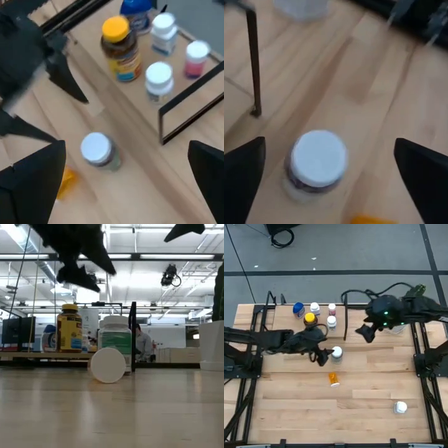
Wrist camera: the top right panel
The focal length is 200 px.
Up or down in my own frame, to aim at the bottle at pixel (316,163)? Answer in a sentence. In image space, the end effector points at the bottle at pixel (316,163) after moving down.
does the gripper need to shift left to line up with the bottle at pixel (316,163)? Yes.
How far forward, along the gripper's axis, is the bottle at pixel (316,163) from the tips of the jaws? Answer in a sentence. The approach-axis offset between the TCP and the bottle at pixel (316,163) is 2.2 in.
